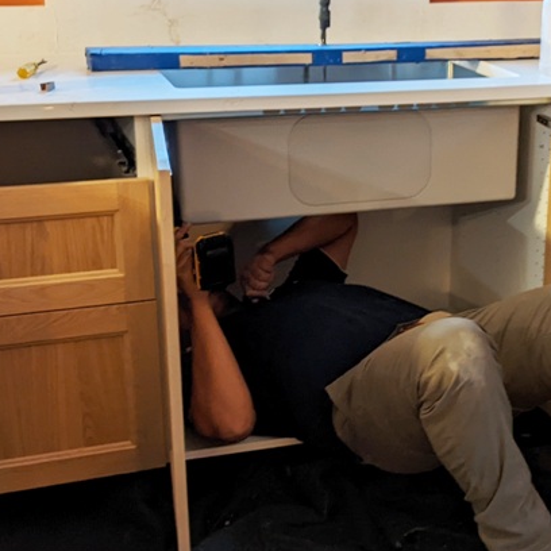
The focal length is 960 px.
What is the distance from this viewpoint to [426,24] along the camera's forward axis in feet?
7.32

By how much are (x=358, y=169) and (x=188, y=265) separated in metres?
0.36

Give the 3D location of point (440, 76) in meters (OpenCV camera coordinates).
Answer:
(0.37, -0.44, 2.10)

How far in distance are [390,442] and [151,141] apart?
0.61 metres

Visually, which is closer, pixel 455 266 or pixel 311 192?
pixel 311 192

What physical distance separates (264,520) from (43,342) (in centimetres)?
50

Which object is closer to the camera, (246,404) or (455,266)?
(246,404)

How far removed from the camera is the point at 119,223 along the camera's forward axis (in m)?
1.63

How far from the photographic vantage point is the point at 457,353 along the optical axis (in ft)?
4.50

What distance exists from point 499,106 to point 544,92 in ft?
0.28

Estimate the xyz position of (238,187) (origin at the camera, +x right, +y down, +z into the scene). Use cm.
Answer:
(-6, -15, 166)

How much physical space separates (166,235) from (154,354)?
0.38 metres

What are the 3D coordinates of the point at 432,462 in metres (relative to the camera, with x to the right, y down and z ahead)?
(0.26, 0.30, 1.56)

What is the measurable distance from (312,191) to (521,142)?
1.54 ft

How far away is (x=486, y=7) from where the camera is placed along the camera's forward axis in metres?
2.26

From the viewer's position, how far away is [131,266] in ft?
5.44

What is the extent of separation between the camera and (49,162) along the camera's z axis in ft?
5.48

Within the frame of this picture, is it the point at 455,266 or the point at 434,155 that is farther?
the point at 455,266

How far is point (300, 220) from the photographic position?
186 centimetres

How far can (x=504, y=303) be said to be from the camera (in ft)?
5.07

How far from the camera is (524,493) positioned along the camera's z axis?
1.38 meters
